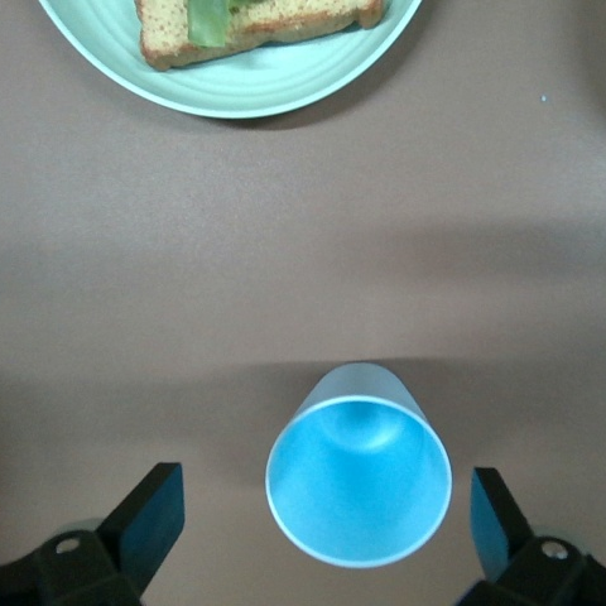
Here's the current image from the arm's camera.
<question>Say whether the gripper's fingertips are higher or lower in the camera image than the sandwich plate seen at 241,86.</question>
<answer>lower</answer>
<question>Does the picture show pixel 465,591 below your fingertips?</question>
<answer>yes</answer>
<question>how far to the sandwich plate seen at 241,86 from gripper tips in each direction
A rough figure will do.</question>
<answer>5 cm left, then 17 cm up, then 10 cm forward</answer>
